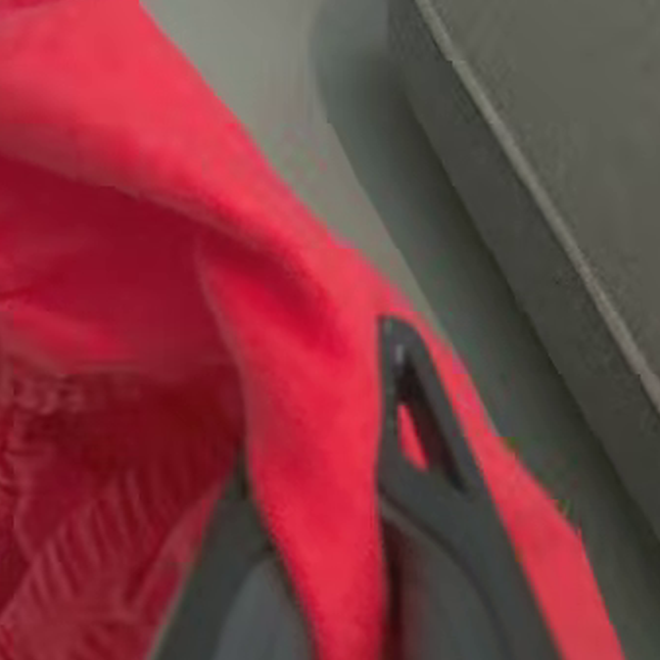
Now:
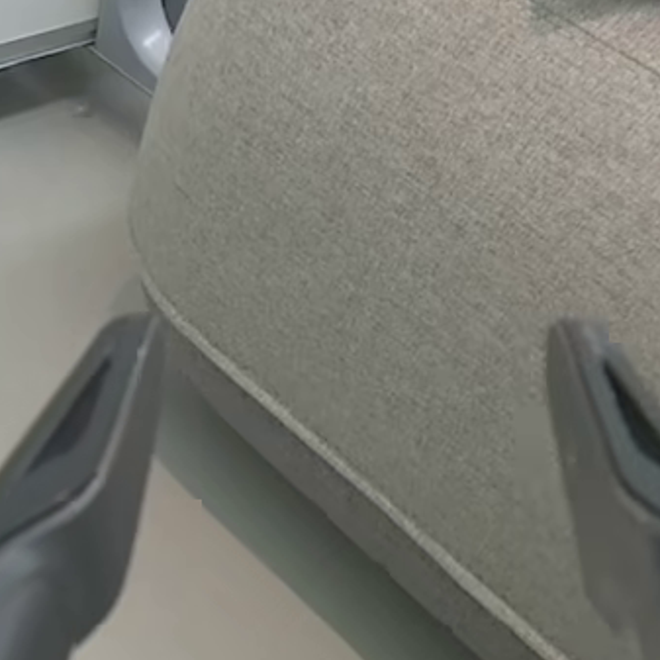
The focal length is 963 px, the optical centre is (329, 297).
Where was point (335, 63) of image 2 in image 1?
out of view
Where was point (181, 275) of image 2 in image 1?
out of view
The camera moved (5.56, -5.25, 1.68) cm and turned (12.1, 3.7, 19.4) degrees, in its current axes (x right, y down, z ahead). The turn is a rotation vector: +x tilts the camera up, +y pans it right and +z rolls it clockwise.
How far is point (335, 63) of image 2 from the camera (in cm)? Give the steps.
Match in image 1: out of view, so can't triangulate
Depth by eye ≈ 34.9 cm
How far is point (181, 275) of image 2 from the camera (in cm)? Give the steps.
Match in image 1: out of view, so can't triangulate
Depth by eye ≈ 43.9 cm
